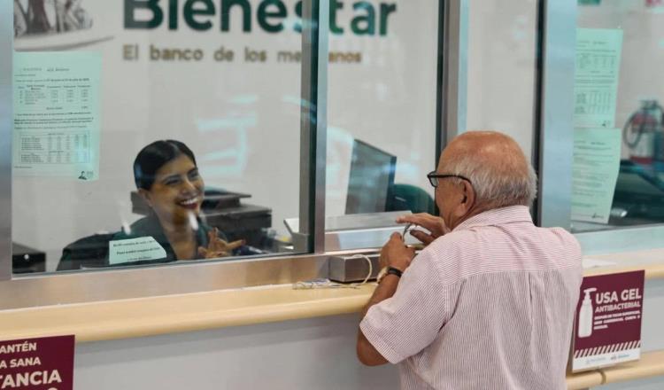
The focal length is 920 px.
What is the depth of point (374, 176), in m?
3.361
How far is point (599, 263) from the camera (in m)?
3.143
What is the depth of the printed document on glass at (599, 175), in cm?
359.2
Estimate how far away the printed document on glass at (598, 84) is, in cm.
360.2
